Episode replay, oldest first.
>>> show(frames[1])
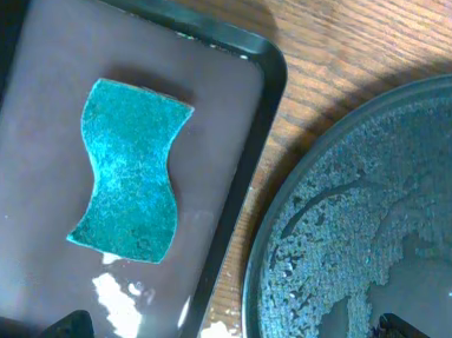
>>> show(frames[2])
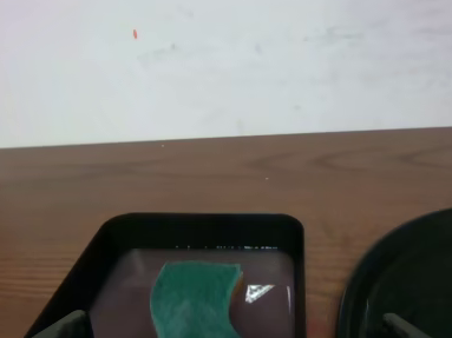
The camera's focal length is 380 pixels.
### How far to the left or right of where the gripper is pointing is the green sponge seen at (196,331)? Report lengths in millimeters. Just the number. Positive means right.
-25

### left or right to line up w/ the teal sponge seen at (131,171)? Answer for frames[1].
left

